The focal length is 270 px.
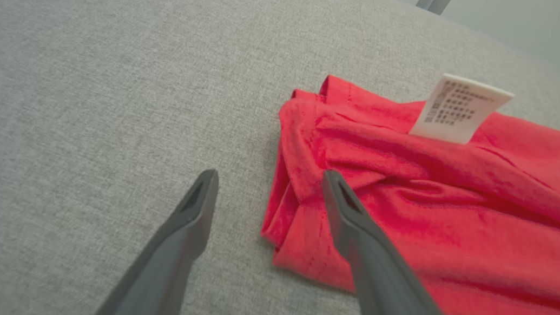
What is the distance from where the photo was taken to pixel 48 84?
134mm

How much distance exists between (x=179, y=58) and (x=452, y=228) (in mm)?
179

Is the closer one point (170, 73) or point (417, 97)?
point (170, 73)

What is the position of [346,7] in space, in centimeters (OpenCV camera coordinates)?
(6.7, -15.2, 27.0)

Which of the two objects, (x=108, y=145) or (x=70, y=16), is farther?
(x=70, y=16)

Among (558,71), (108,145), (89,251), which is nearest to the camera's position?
(89,251)

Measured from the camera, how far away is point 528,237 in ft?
0.426

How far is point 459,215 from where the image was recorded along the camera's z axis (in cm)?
12.9

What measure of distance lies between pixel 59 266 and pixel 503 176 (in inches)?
7.70

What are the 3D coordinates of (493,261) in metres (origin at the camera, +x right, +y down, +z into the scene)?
(0.097, 0.047, 0.121)

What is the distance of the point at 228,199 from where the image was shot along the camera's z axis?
0.123 metres

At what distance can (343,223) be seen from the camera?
8.1 cm

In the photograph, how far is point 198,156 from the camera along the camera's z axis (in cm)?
13.1

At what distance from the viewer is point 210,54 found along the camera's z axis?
0.174 meters

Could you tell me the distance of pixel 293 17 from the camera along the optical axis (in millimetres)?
228

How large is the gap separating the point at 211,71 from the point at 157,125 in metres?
0.052

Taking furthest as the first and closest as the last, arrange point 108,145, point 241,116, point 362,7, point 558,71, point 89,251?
point 558,71, point 362,7, point 241,116, point 108,145, point 89,251

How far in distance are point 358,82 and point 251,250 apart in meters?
0.140

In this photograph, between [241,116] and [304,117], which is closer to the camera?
[304,117]

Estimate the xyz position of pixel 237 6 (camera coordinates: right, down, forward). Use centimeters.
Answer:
(-3.5, -12.7, 21.9)

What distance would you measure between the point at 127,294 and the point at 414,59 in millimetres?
258

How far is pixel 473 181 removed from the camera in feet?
0.411

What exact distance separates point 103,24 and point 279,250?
0.188 meters
